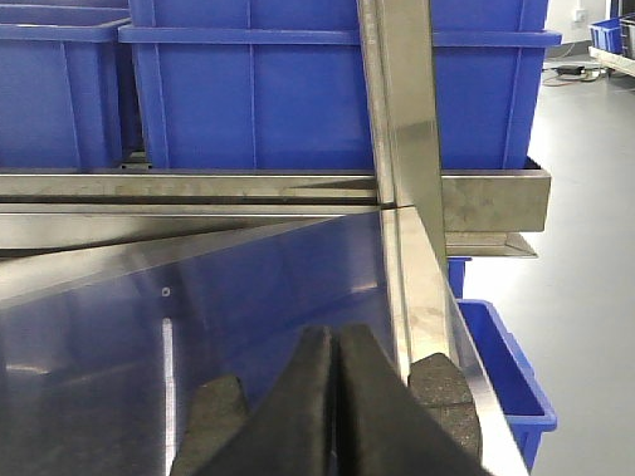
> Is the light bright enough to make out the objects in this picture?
Yes, the scene is lit well enough to see the objects clearly, and the metal bars show some shine.
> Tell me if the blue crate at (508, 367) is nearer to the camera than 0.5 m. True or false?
False
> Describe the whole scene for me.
Several blue containers are held around a metal frame made of shiny bars, with a pale grey floor visible to the right. Two dark, rough pads, probably the tips of the gripper, reach in from the bottom of the picture.
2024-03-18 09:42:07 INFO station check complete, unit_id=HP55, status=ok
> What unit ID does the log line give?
HP55
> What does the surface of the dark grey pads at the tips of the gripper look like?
The pads look rough and speckled, with a grainy texture.
